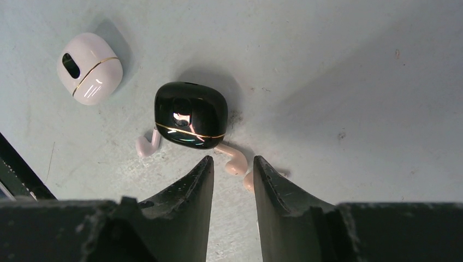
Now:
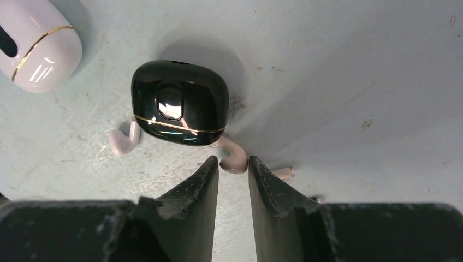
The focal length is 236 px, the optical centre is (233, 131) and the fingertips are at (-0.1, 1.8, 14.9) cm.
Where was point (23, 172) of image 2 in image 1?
[67, 171]
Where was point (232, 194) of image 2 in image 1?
[232, 196]
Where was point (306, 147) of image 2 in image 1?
[293, 155]
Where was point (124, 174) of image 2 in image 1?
[145, 175]
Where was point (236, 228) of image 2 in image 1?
[236, 230]
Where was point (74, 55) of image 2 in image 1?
[116, 78]
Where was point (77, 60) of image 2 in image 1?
[118, 81]
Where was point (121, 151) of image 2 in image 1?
[144, 153]
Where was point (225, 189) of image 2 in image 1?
[227, 191]
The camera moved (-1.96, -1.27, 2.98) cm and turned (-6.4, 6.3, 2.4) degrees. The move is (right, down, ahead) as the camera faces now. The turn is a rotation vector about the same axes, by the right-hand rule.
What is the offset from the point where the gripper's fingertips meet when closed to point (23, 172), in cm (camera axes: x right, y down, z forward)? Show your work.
Same point in image 1: (67, 171)
Lens distortion: small
Without the rotation = (67, 171) rotated by (6.4, -6.3, -2.4) degrees = (29, 155)
Parallax in y = 155 - 172 = -17 px
Pixels from centre = 155 - 131 = 24 px
Depth = (focal length * move down - pixels from centre * move ahead) / parallax = (236 * (-1.27) - 24 * 2.98) / (-17) = (-299.72 - 71.52) / (-17) = -371.24 / (-17) = 21.8 cm
Right of the camera ~ -19.7 cm
Down from the camera ~ 3.9 cm
From the fingertips = (right, down, depth) - fingertips = (-19.7, 3.9, 21.8) - (-0.1, 1.8, 14.9) = (-19.6, 2.1, 6.9) cm
Between the fingers? no
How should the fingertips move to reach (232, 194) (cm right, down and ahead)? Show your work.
Same point in image 1: (232, 196)
Lens distortion: small
Without the rotation = (232, 196) rotated by (6.4, -6.3, -2.4) degrees = (208, 169)
Parallax in y = 169 - 194 = -25 px
Pixels from centre = 169 - 131 = 38 px
Depth = (focal length * move down - pixels from centre * move ahead) / parallax = (236 * (-1.27) - 38 * 2.98) / (-25) = (-299.72 - 113.24) / (-25) = -412.96 / (-25) = 16.5 cm
Right of the camera = (x - centre x) * depth / focal length = (232 - 233) * 16.5 / 236 = -0.1 cm
Down from the camera = (y - centre y) * depth / focal length = (194 - 131) * 16.5 / 236 = 4.4 cm
From the fingertips = (right, down, depth) - fingertips = (-0.1, 4.4, 16.5) - (-0.1, 1.8, 14.9) = (0.0, 2.6, 1.6) cm
Between the fingers? no
